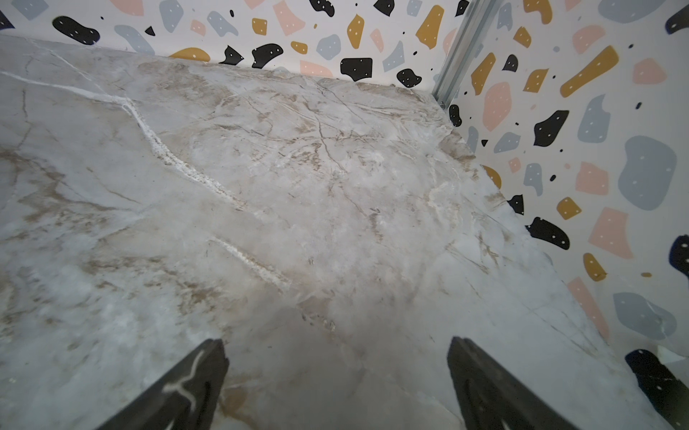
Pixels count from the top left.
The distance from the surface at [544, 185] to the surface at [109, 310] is 42 cm.
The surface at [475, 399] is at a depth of 8 cm.
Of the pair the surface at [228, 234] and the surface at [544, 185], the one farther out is the surface at [544, 185].
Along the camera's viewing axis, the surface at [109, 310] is 14 cm out.
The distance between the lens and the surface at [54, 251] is 15 cm.
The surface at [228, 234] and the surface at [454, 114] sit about 43 cm from each other.
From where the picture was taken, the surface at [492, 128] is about 36 cm away.
